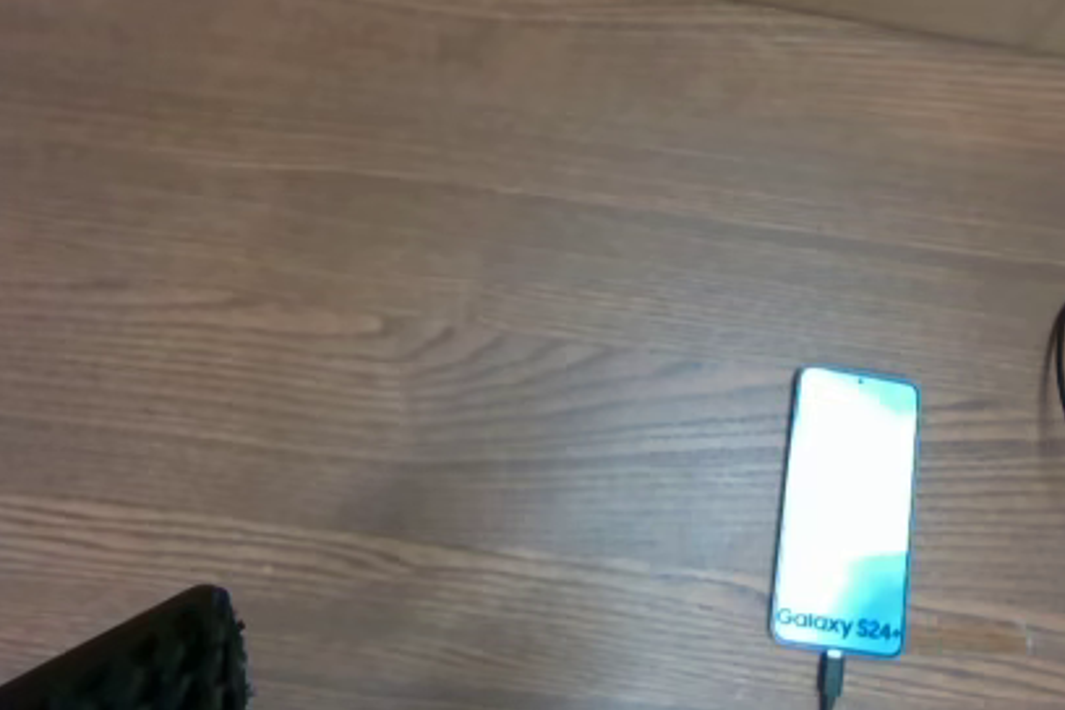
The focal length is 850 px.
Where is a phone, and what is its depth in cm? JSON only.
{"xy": [849, 471], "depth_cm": 49.2}
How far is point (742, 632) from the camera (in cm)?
46.9
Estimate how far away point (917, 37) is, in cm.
58.8
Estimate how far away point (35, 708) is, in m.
0.06
